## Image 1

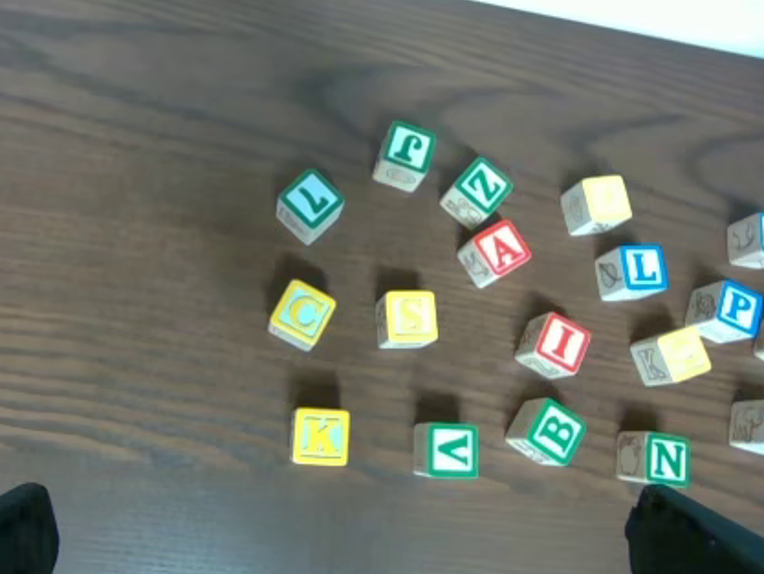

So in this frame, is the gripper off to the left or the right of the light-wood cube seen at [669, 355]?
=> Left
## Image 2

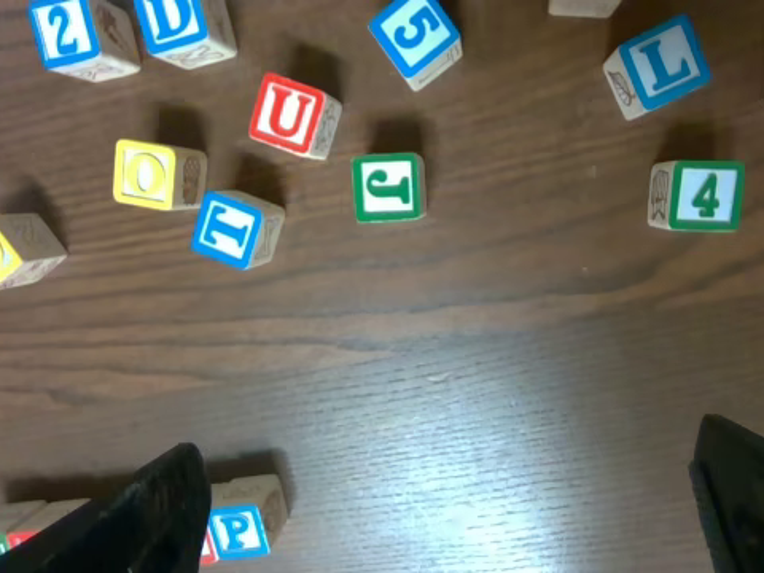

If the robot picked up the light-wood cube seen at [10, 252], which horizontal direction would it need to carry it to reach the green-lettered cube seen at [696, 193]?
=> Right
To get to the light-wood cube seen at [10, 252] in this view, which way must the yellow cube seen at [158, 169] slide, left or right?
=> Left
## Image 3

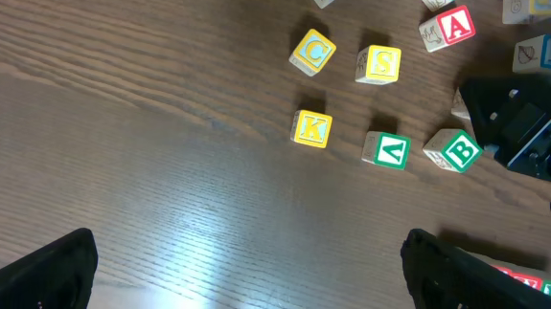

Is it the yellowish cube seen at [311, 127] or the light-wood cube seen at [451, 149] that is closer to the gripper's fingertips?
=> The yellowish cube
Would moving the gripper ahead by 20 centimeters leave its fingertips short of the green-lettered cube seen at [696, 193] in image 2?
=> No
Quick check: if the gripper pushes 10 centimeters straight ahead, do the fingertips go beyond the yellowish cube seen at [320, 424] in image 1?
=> No
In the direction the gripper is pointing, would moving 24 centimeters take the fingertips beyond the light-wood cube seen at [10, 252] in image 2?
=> Yes
